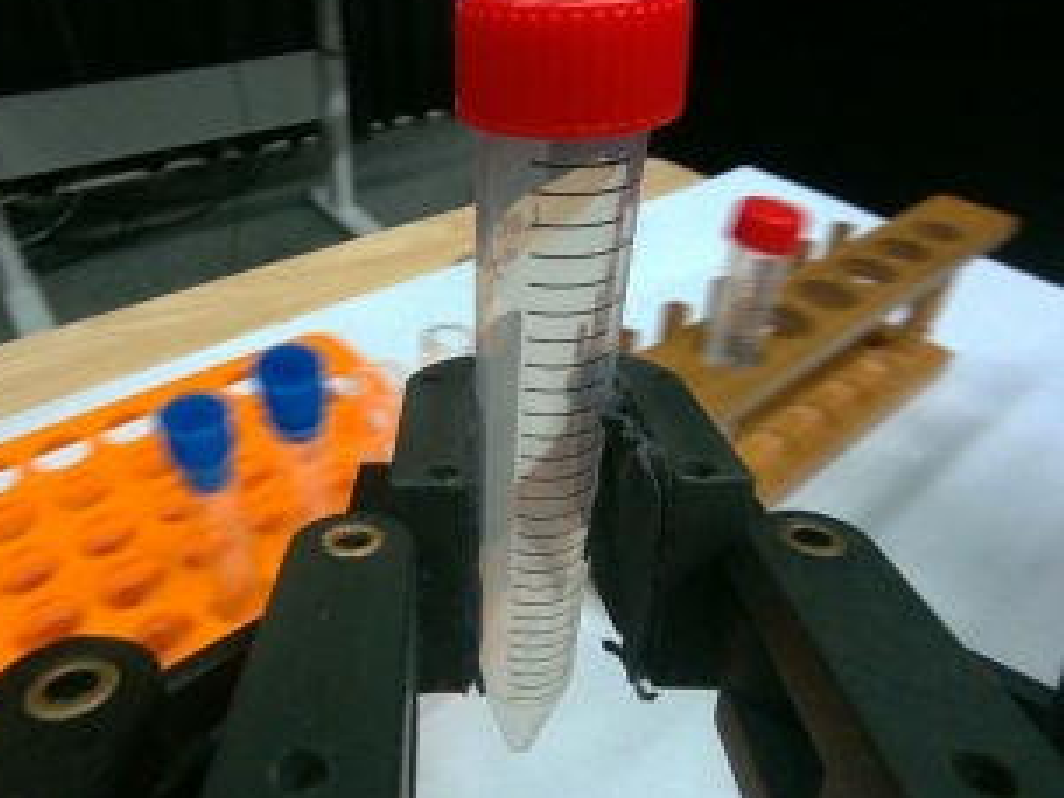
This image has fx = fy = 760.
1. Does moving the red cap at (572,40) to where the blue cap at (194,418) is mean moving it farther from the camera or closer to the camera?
Farther
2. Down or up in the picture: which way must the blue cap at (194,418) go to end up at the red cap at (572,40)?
Up
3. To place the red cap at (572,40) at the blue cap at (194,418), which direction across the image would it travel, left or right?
Left
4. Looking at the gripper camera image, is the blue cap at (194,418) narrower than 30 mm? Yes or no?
Yes
